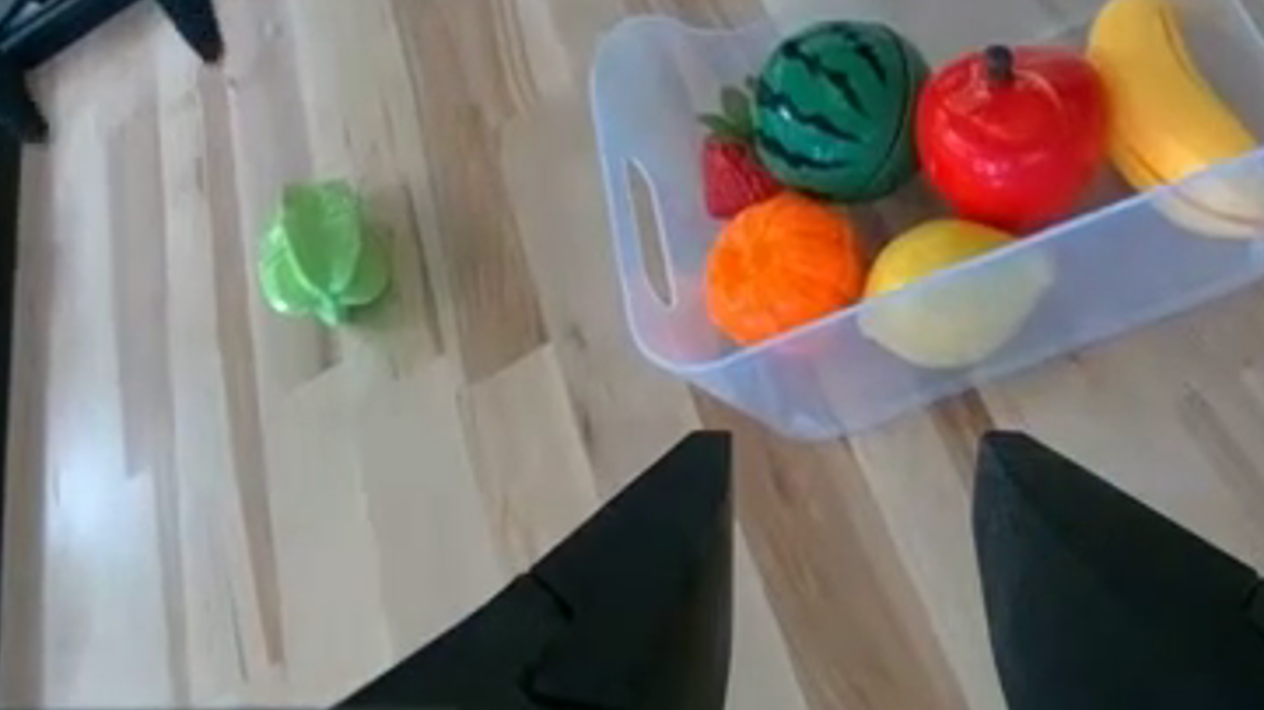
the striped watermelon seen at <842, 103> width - 1.9 inches
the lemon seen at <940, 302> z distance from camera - 11.7 inches
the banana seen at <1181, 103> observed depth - 12.8 inches
